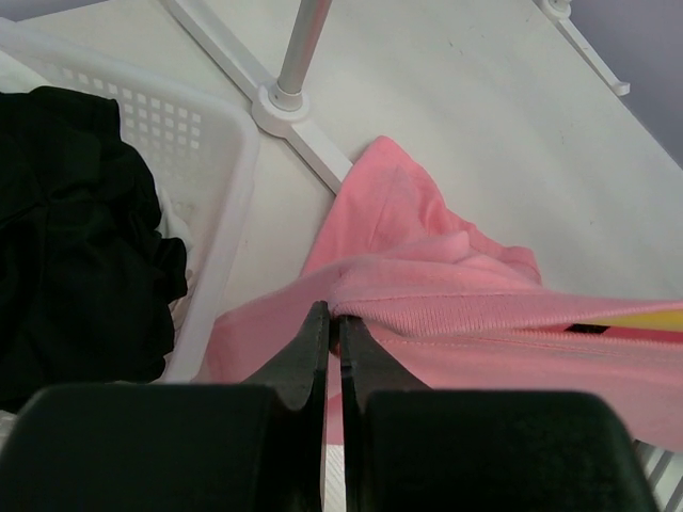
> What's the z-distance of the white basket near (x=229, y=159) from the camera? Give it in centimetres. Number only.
32.4
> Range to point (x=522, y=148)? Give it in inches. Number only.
21.6
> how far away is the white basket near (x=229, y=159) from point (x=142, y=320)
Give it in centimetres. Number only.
14.4
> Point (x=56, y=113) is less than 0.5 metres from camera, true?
Yes.
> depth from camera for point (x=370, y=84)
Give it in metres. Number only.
0.507
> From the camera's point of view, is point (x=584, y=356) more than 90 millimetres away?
Yes.
